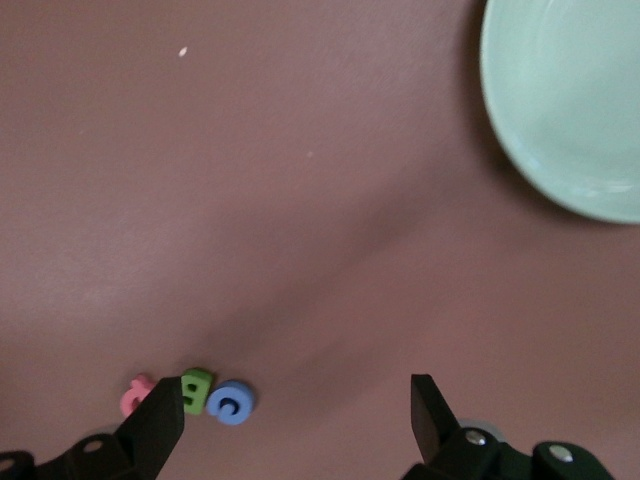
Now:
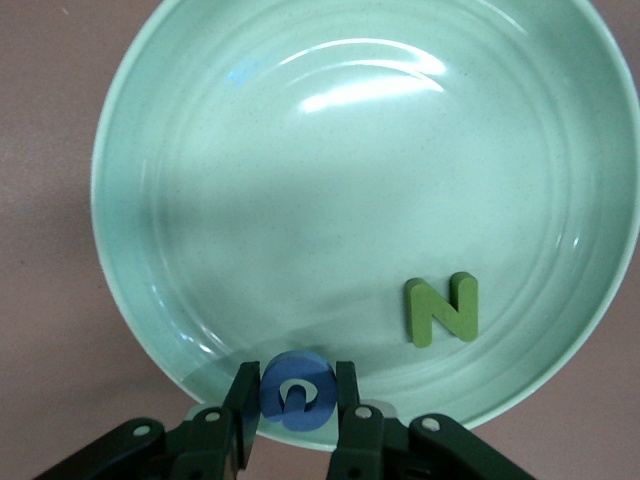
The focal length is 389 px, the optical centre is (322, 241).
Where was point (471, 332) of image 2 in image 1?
out of view
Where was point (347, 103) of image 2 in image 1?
out of view
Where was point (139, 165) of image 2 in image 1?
[495, 57]
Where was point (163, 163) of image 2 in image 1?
[501, 55]
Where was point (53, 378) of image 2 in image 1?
[435, 252]
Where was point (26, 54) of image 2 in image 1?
[392, 24]
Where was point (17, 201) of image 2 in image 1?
[397, 125]
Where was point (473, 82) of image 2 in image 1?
out of view
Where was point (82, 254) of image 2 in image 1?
[443, 148]
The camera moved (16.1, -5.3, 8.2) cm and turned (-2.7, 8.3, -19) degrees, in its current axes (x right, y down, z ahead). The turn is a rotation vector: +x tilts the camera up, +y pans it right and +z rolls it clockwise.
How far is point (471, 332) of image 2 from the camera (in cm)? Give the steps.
Same point in image 1: out of view, so can't triangulate
Estimated depth ~ 16.9 cm
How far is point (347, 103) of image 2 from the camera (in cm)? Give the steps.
Same point in image 1: out of view, so can't triangulate
Estimated depth ~ 14.8 cm
